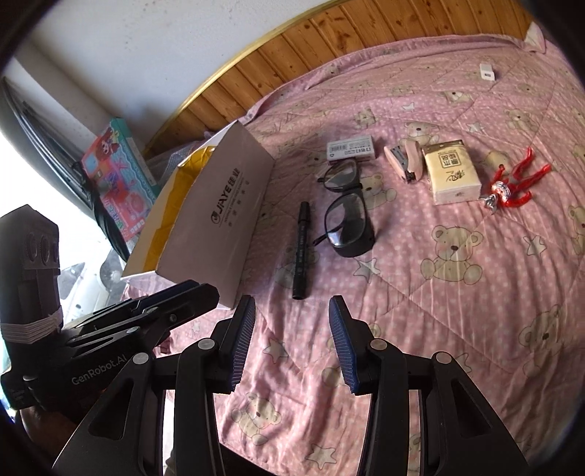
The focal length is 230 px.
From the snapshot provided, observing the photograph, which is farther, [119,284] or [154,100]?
[119,284]

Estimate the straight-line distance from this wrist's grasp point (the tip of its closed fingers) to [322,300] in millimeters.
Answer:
105

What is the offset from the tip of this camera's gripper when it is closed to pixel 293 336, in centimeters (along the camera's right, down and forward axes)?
(0.2, 6.2, 9.4)

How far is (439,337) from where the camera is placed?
14.0cm

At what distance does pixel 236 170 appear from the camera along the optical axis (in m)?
0.344

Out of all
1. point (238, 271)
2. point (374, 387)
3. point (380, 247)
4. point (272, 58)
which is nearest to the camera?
point (374, 387)

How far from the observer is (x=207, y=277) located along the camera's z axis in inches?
10.71

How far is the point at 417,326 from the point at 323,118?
1.379 ft

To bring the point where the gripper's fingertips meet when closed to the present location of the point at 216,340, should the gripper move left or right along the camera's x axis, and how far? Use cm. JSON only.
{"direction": "left", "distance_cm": 3.2}

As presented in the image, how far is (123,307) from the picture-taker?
0.451 feet

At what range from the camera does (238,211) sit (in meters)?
0.338

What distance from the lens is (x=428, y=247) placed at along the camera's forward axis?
0.606 ft

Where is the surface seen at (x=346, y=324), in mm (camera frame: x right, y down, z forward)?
(25, 37, 94)

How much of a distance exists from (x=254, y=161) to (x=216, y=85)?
0.482m

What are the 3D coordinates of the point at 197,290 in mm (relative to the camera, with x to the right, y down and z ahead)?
(-61, 32, 138)

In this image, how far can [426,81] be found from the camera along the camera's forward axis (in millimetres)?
300

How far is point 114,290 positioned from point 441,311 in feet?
15.898

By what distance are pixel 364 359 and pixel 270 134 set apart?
0.557 metres

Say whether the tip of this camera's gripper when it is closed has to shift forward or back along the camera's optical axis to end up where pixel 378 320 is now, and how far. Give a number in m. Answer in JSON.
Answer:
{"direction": "forward", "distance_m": 0.051}

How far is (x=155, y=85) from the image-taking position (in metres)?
0.596

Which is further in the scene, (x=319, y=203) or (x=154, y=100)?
(x=154, y=100)

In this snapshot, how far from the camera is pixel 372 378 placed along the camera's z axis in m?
0.065

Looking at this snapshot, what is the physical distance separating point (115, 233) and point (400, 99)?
0.951 m

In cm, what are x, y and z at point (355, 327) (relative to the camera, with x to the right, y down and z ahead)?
(2.9, 3.8, 9.3)

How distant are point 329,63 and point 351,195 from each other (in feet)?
1.675

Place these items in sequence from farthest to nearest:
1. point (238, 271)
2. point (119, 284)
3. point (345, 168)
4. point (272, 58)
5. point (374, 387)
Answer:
point (119, 284)
point (272, 58)
point (238, 271)
point (345, 168)
point (374, 387)

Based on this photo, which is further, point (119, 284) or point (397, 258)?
point (119, 284)
